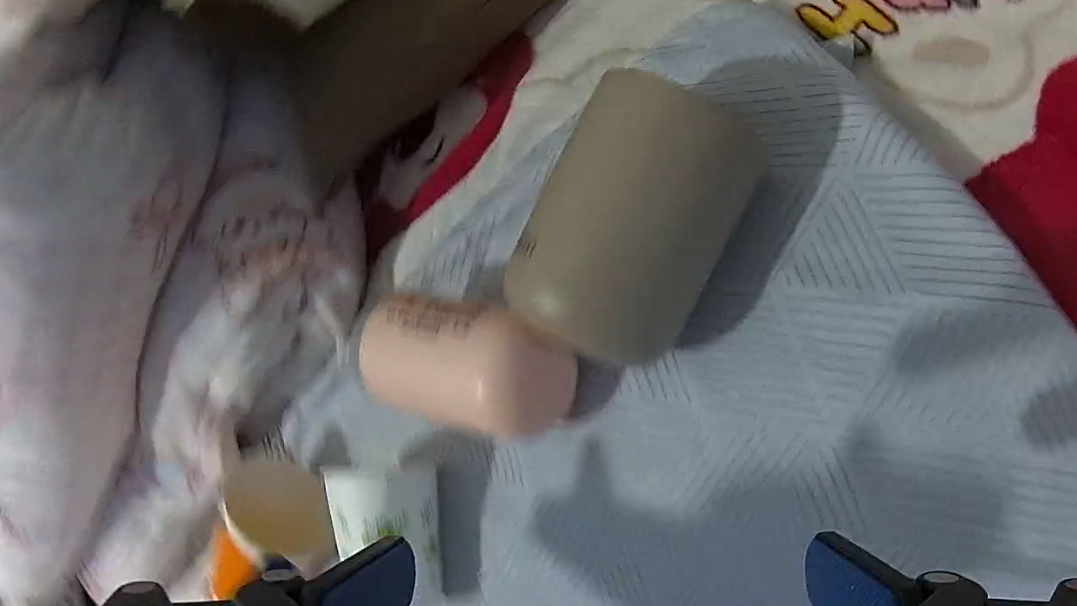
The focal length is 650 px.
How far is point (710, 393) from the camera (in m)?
0.269
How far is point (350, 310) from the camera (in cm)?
41.0
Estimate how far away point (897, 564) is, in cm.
21.7
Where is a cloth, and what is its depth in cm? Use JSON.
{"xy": [788, 446], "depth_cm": 24.8}
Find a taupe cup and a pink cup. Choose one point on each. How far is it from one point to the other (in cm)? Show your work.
Taupe cup: pixel (632, 220), depth ≈ 22.3 cm
Pink cup: pixel (462, 363), depth ≈ 27.4 cm
Difference across the image ≈ 8.7 cm
Depth difference = 27.4 − 22.3 = 5.1 cm
Straight-line distance = √(difference across the image² + depth difference²) = √(8.7² + 5.1²) = 10.1 cm
